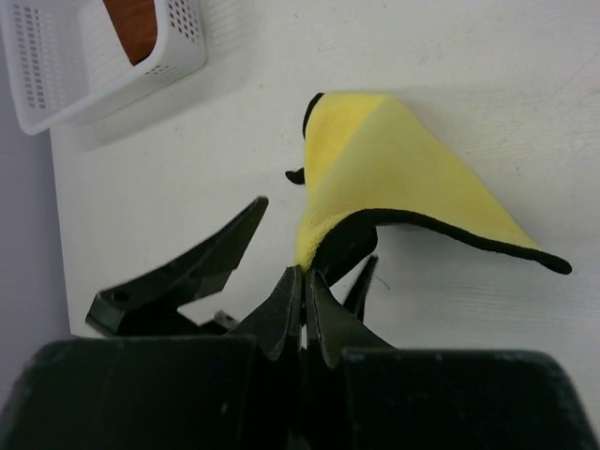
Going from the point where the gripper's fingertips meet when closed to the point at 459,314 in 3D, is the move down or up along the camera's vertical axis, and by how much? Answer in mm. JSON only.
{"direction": "down", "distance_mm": 64}

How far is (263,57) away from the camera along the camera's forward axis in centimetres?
45.2

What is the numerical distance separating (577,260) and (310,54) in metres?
0.34

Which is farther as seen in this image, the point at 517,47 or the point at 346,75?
the point at 346,75

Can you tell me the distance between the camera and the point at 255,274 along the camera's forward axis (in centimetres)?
48.5

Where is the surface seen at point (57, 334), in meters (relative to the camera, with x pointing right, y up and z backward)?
(-0.511, -0.211, -0.745)

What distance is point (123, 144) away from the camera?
23.77 inches

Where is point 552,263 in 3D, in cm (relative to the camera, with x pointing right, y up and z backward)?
(21.3, -2.9, -31.7)

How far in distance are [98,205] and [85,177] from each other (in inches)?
2.48

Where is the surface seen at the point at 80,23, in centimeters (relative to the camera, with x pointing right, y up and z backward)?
(-38.7, 35.2, -62.0)

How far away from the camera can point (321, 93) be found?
1.364 feet

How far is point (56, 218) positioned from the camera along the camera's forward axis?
0.75 meters

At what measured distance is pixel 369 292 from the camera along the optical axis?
407mm

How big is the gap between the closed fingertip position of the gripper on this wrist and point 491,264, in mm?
261

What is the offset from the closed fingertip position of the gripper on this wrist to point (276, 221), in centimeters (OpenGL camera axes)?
(-3.8, 2.9, -31.3)

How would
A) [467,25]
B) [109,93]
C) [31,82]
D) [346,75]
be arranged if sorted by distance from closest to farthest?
[467,25] < [346,75] < [109,93] < [31,82]

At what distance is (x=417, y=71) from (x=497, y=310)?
243 mm

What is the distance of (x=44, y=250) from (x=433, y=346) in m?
0.88

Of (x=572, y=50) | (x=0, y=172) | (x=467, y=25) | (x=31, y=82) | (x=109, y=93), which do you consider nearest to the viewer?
(x=572, y=50)

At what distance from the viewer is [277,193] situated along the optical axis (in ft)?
1.50

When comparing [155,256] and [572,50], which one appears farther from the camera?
[155,256]

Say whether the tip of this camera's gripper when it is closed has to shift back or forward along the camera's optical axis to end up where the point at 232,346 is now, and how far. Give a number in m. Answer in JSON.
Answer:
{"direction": "back", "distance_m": 0.115}

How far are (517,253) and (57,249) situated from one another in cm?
82.0

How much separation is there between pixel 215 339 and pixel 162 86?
58.6 cm

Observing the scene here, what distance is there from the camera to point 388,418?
30mm

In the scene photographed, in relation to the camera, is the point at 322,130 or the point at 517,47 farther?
the point at 322,130

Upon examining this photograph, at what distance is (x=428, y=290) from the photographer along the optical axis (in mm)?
374
